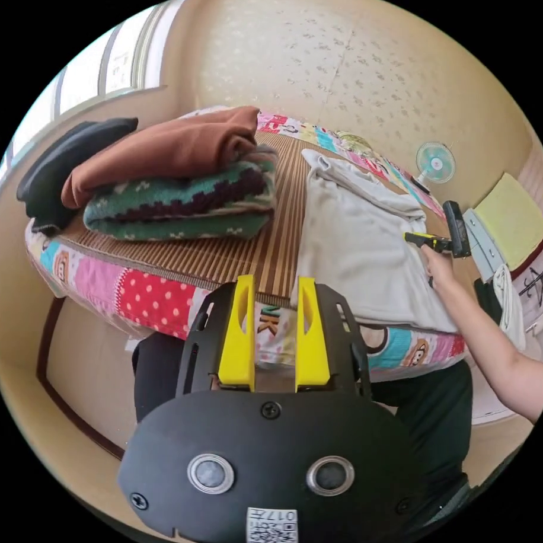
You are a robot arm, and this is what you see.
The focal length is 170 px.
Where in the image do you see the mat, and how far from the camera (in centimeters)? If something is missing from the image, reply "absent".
(240, 256), 23.9 centimetres
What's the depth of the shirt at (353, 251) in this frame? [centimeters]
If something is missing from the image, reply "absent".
29.5
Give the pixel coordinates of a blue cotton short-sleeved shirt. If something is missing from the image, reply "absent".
absent
